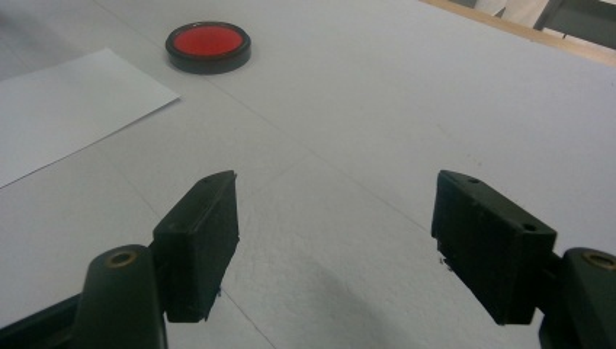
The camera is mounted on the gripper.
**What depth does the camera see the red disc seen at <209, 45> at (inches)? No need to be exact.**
10

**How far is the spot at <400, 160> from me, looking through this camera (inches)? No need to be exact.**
8

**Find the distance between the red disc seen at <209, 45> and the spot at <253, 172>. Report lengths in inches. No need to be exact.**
5

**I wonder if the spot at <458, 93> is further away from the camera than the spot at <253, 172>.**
Yes

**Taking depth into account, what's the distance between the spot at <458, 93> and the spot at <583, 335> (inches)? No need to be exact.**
9

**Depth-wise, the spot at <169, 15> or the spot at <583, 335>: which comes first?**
spot at <583, 335>

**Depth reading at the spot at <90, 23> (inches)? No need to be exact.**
11

